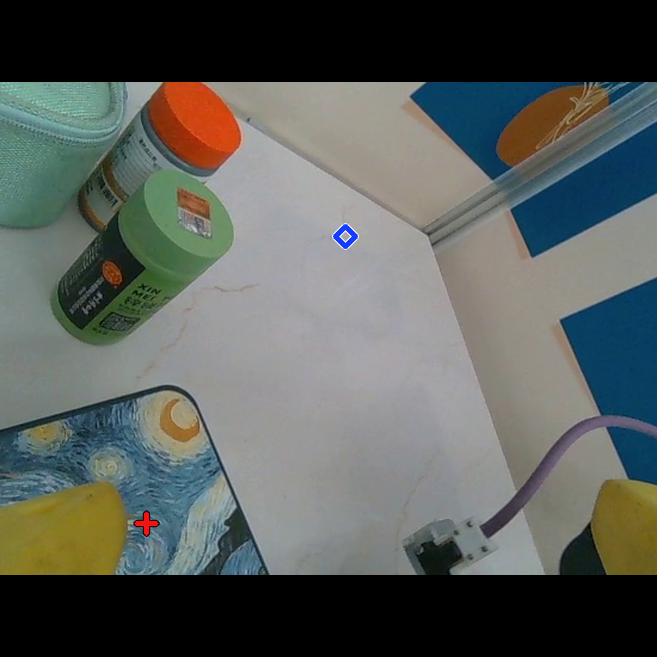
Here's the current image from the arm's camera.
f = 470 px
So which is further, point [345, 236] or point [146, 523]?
point [345, 236]

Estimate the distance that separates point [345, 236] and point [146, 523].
43.9 cm

